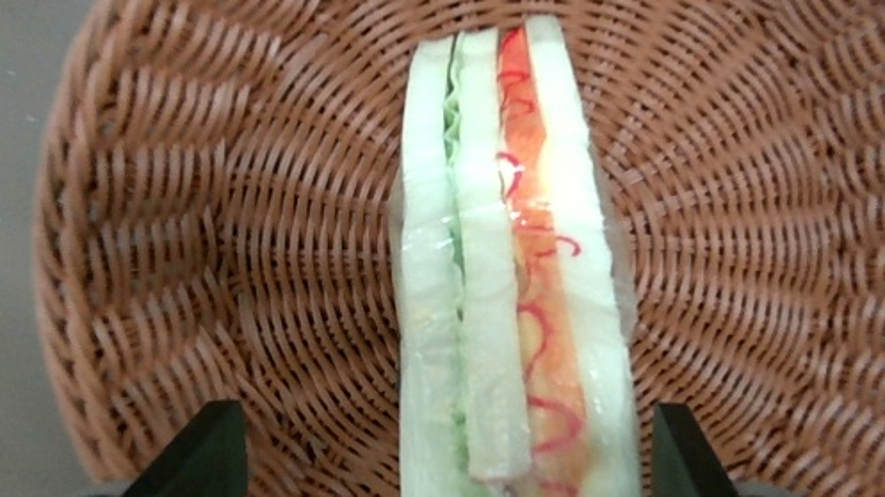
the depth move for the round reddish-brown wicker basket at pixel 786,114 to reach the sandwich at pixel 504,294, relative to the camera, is closer
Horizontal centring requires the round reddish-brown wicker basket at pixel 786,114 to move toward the left.
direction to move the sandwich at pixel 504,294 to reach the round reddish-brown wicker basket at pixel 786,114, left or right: right
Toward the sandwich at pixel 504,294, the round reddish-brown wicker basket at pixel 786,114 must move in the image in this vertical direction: down.
